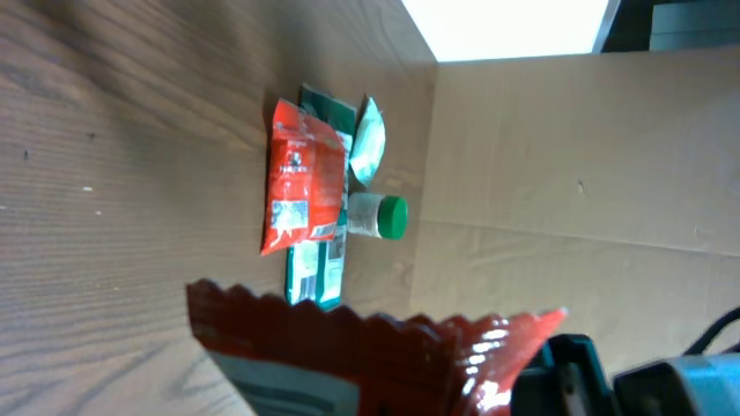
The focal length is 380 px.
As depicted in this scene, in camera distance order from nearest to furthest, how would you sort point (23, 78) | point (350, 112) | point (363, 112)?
point (23, 78), point (350, 112), point (363, 112)

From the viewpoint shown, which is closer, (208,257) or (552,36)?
(208,257)

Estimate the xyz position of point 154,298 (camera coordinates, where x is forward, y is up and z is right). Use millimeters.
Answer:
(302, -73, -177)

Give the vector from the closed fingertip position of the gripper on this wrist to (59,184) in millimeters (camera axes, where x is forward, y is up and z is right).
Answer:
(138, 49, -195)

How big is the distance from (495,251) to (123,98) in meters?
0.800

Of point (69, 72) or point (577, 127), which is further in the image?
point (577, 127)

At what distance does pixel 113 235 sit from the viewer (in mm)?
267

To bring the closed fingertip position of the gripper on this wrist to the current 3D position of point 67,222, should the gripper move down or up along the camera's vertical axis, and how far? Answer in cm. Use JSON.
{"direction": "up", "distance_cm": 2.5}

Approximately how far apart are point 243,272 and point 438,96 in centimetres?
73.7

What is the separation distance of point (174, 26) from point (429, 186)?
2.423 feet

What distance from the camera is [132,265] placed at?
0.283 metres

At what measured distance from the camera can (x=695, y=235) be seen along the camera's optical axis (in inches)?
28.77

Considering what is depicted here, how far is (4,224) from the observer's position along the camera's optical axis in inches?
8.30

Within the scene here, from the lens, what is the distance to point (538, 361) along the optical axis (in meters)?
0.177

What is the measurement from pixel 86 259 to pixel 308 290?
0.892 ft

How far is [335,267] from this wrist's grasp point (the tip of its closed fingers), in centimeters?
46.2

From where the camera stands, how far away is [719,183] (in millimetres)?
719

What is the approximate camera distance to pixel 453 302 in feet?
3.025

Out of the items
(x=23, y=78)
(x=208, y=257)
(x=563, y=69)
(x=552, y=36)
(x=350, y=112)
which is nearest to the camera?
(x=23, y=78)

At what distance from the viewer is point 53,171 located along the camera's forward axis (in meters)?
0.229

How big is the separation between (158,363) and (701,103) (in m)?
0.989

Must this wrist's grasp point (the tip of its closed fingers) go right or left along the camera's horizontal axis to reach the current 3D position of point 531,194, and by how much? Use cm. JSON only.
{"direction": "right", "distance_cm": 36.5}

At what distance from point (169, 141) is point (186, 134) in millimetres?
18

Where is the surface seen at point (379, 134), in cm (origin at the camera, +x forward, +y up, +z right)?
(61.0, 12.0, 1.1)

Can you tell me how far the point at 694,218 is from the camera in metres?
0.732

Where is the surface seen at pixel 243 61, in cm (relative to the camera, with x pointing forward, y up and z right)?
(36.1, 14.2, -12.5)

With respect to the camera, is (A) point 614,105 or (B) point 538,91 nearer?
(A) point 614,105
